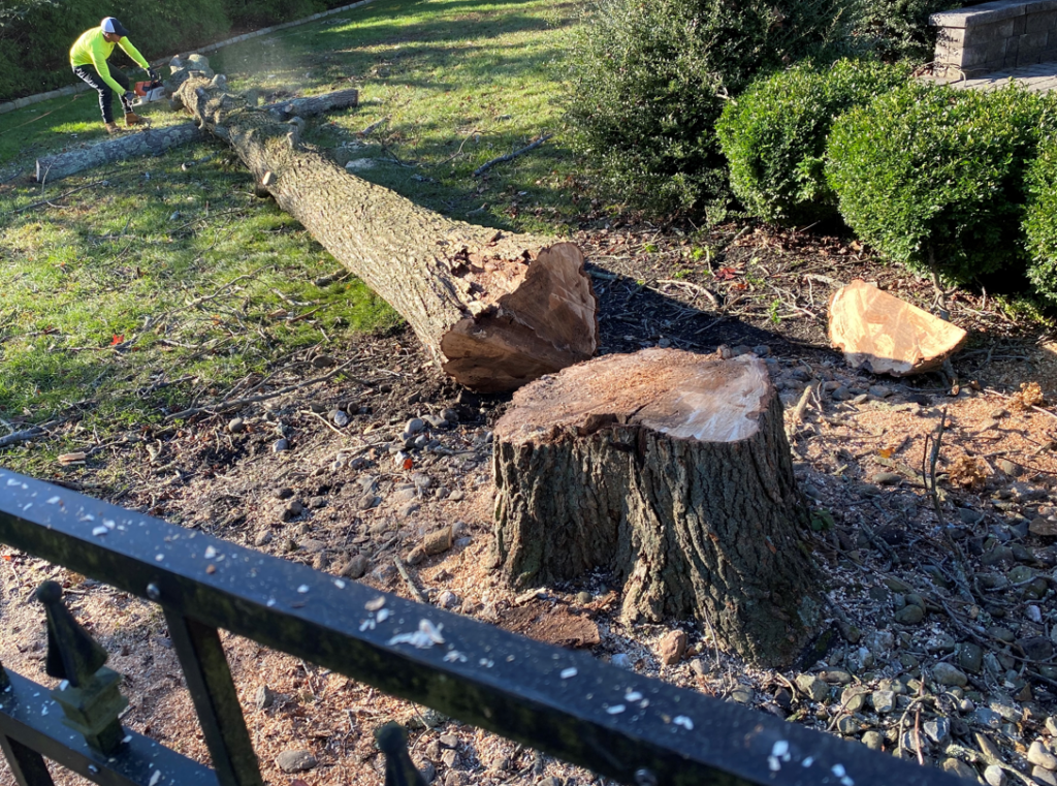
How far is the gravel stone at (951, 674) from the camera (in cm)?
247.9
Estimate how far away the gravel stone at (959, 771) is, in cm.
225.2
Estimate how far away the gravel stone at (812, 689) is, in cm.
250.2
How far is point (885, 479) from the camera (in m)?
3.355
